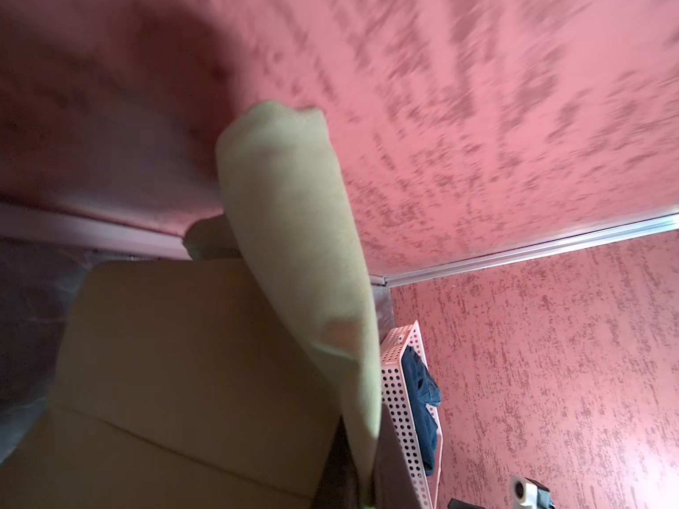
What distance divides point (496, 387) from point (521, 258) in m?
0.366

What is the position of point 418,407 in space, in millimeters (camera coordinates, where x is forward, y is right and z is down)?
(645, 175, 314)

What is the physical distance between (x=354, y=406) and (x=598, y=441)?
1.040 metres

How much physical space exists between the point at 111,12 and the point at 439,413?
104.6cm

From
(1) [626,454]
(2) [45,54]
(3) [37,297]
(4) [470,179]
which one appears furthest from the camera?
(1) [626,454]

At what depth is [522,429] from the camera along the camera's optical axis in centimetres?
81.3

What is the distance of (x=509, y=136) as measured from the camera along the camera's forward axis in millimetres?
199

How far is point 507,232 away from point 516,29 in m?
0.488

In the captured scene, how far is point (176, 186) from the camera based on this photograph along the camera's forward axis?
0.734 ft

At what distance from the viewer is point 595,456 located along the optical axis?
28.97 inches

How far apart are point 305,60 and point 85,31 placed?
0.075 m

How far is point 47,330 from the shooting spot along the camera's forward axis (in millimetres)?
213

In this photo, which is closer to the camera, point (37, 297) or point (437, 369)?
point (37, 297)

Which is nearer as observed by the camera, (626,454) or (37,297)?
(37,297)

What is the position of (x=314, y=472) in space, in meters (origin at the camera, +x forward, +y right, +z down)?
(0.094, -0.007, 0.063)

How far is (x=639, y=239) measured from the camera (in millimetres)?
743

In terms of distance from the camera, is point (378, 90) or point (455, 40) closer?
point (455, 40)

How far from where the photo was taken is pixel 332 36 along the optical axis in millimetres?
116

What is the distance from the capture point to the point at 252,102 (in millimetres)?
147

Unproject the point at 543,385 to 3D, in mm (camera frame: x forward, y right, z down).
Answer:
(802, 580, 346)

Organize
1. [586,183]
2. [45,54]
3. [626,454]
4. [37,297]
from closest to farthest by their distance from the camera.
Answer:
1. [45,54]
2. [37,297]
3. [586,183]
4. [626,454]

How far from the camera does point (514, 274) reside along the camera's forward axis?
2.837ft

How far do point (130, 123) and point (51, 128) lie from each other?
36 millimetres
